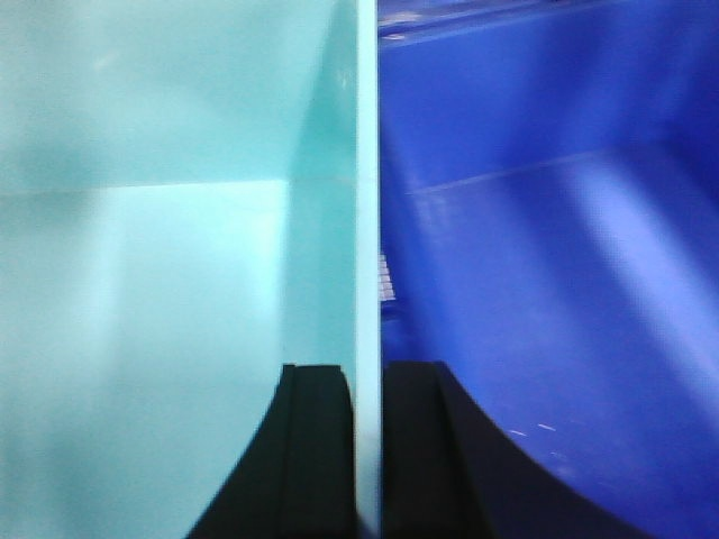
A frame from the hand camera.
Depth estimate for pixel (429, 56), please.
431 millimeters
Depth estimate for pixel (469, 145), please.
525 millimeters
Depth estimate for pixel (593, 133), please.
546 millimeters
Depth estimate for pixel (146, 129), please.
218 millimeters
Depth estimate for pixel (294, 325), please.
222 millimeters
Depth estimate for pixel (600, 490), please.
383 millimeters
